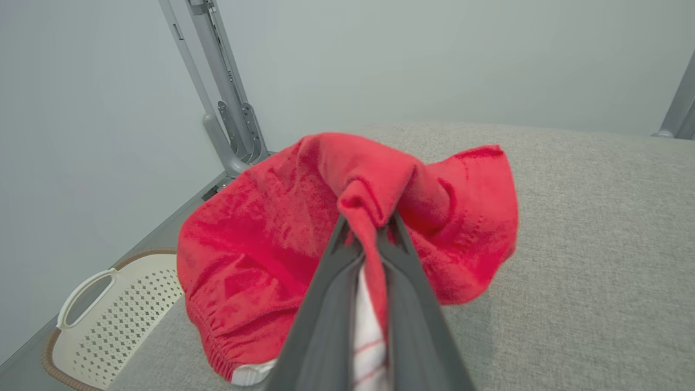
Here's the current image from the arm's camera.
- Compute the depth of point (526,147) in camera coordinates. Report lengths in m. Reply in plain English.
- Maybe 0.322 meters.
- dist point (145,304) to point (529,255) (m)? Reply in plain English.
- It comes to 0.691 meters.
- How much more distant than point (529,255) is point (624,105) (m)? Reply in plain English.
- Around 0.331 meters, I think.
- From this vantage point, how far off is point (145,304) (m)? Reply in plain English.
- I'd estimate 0.630 meters.
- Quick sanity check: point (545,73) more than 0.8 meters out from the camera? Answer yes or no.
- No
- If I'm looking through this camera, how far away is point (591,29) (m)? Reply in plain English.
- About 0.500 meters.
